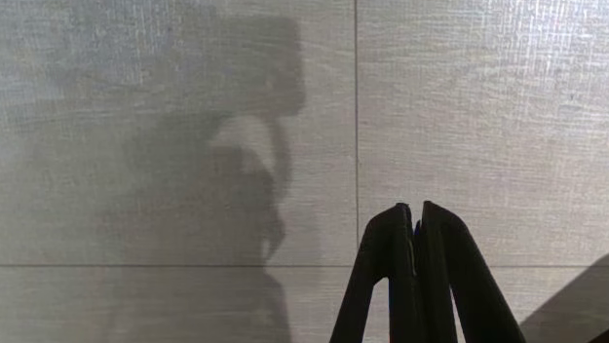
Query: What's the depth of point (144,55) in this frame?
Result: About 43.1 centimeters.
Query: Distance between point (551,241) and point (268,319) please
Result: About 21.7 centimeters.
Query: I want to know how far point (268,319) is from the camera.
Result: About 48.0 centimeters.
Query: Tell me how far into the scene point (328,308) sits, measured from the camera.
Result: About 47.2 centimeters.
